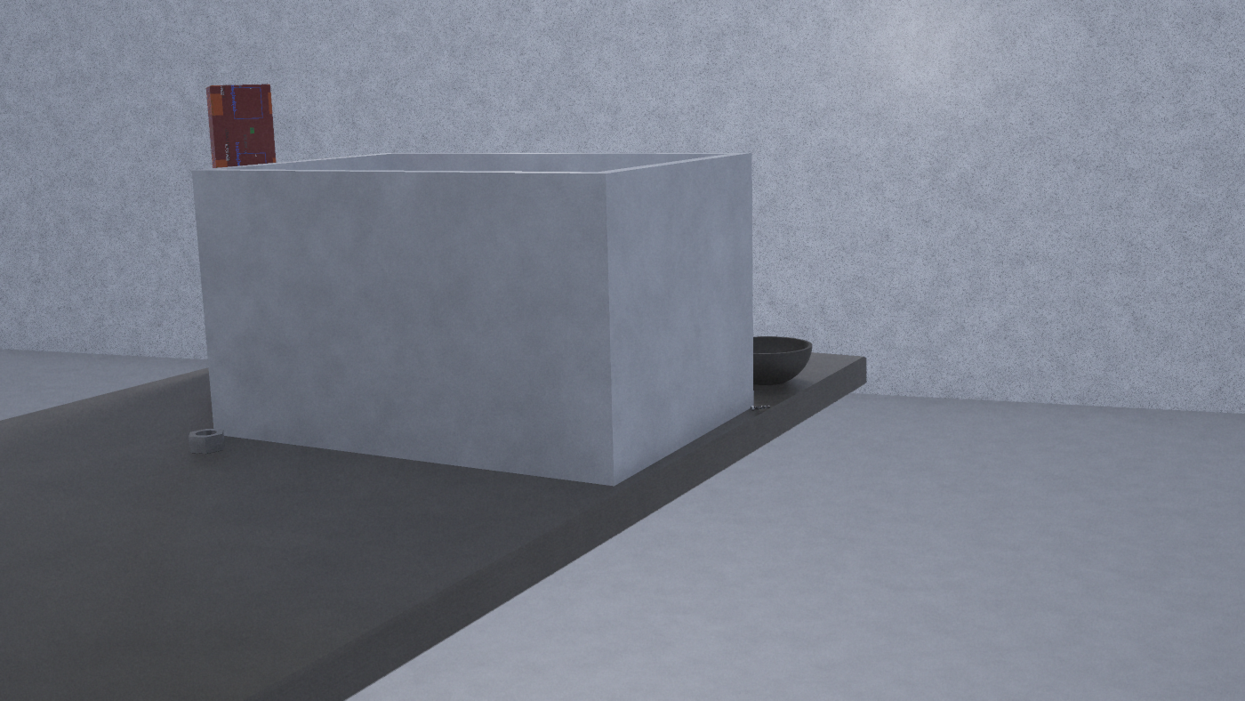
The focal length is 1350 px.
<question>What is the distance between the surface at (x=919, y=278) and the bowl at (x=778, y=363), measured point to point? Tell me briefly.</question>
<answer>About 3.07 m apart.</answer>
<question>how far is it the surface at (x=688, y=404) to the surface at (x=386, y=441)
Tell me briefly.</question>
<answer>0.24 m or so.</answer>
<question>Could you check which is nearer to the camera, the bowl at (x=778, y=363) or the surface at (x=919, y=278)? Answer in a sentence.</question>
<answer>The bowl at (x=778, y=363) is closer.</answer>
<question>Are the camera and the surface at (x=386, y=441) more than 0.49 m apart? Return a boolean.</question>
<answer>true</answer>
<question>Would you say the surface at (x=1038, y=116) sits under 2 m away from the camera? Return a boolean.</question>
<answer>false</answer>
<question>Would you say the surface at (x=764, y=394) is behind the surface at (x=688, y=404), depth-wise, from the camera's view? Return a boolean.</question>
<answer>true</answer>
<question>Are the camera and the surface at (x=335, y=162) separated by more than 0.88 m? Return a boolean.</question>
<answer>true</answer>
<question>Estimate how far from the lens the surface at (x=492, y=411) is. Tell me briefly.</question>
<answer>0.99 m or so.</answer>
